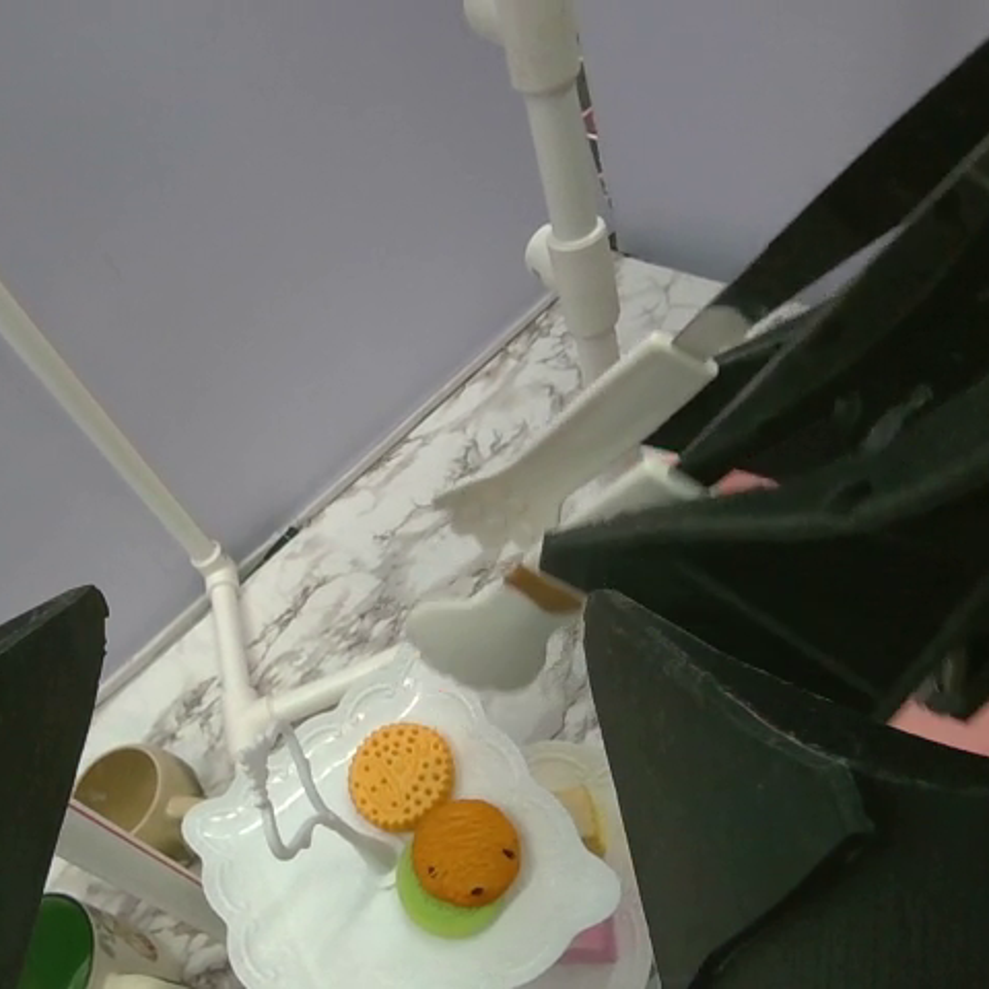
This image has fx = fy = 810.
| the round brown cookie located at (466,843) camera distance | 318 millimeters |
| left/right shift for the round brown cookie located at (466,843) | Right by 41 millimeters |
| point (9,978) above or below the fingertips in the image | Below |
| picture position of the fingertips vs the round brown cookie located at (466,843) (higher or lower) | Higher |
